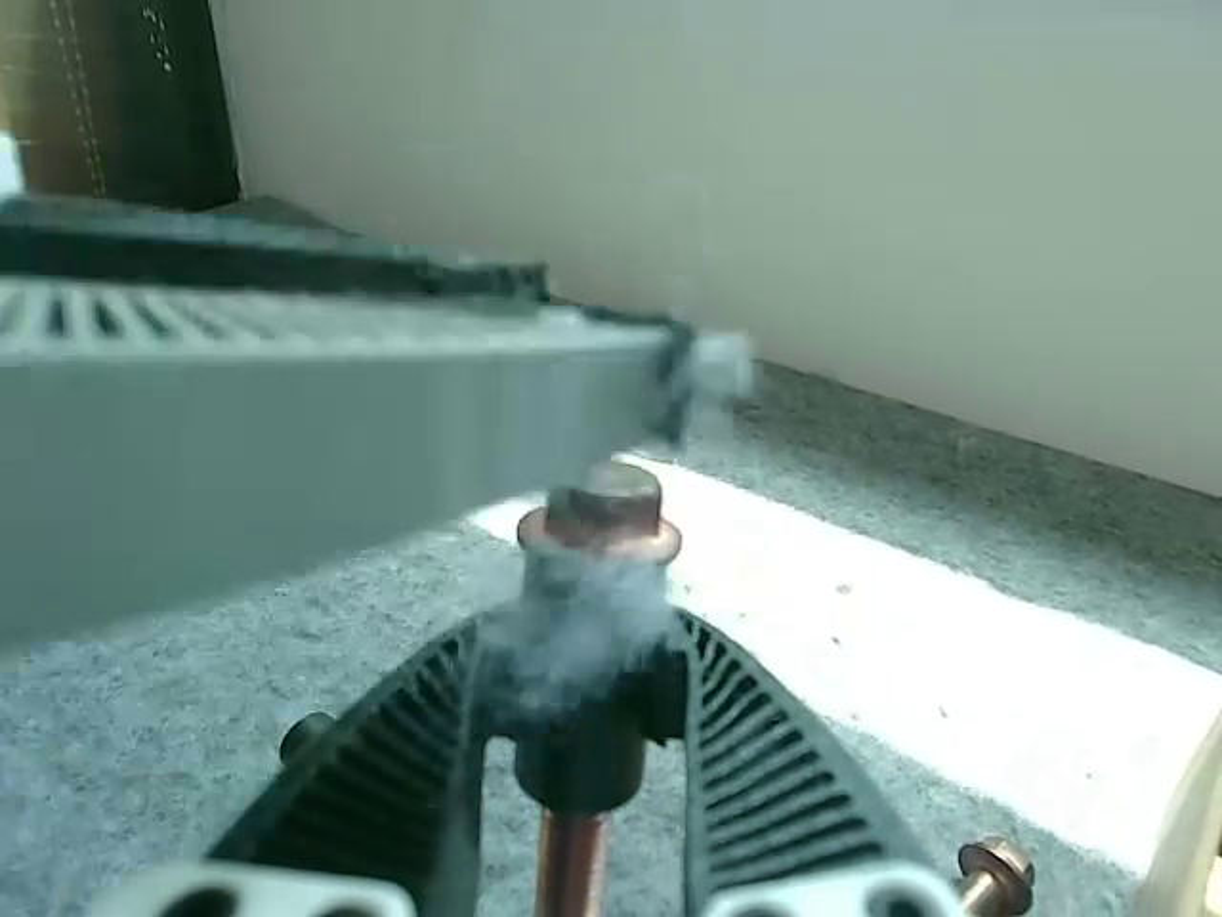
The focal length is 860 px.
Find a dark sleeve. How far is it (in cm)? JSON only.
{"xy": [575, 751], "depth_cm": 11.2}
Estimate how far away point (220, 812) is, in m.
0.240
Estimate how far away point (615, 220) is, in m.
0.535
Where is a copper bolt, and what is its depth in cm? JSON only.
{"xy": [606, 518], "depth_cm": 10.7}
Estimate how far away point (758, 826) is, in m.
0.082
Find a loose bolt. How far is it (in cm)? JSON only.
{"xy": [995, 874], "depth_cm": 22.5}
